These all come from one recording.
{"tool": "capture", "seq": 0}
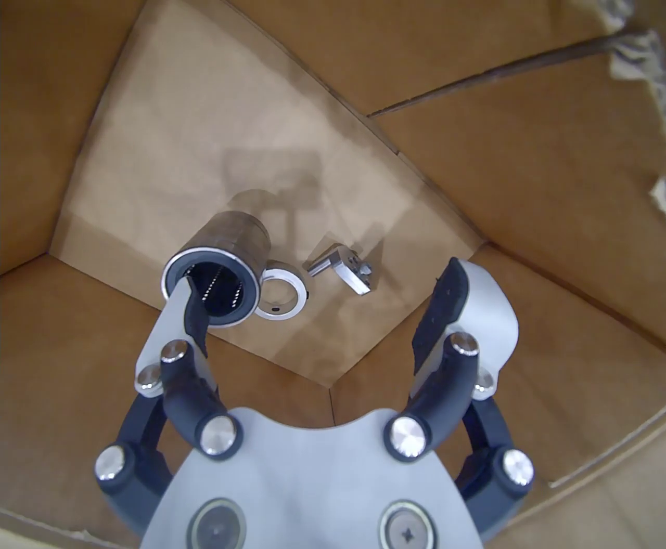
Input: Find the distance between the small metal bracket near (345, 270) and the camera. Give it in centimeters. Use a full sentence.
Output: Judging by eye, the small metal bracket near (345, 270) is 18.2 cm from the camera.
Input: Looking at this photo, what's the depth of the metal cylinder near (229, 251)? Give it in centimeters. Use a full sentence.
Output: From where the picture was taken, the metal cylinder near (229, 251) is about 12.4 cm away.
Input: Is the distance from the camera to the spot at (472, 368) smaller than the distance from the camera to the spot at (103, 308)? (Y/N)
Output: Y
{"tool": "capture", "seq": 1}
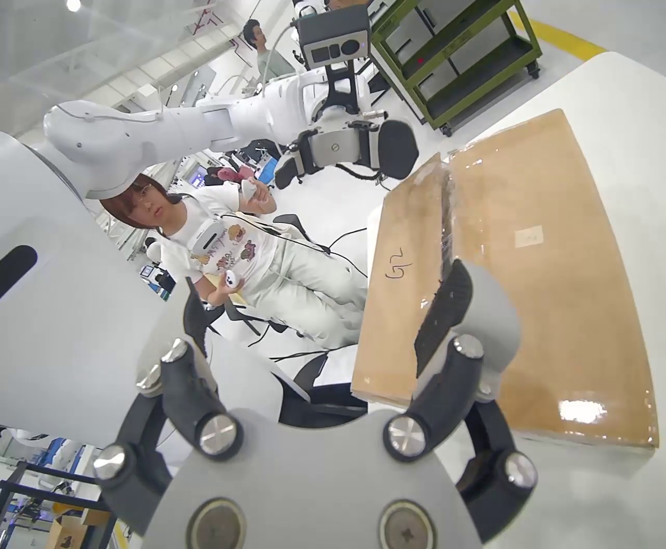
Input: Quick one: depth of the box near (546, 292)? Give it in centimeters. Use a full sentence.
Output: The distance between the camera and the box near (546, 292) comes out to 17.3 cm.
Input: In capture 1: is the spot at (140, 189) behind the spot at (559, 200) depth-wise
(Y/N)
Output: Y
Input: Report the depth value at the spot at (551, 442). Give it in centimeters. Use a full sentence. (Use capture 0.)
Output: The distance between the lens and the spot at (551, 442) is 11.2 cm.
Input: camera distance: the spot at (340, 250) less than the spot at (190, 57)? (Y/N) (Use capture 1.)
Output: Y
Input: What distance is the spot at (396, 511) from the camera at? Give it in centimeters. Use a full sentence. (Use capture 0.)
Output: The range from the camera to the spot at (396, 511) is 4.6 cm.
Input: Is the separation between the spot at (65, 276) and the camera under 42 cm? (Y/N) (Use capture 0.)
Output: Y
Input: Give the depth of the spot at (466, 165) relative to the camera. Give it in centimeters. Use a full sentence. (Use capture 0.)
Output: In camera coordinates, the spot at (466, 165) has a depth of 11.4 cm.
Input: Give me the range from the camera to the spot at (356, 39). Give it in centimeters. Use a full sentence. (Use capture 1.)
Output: The photo places the spot at (356, 39) at a depth of 22.0 cm.
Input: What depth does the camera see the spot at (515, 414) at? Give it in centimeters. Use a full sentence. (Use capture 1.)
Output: From the lens, the spot at (515, 414) is about 15.2 cm away.
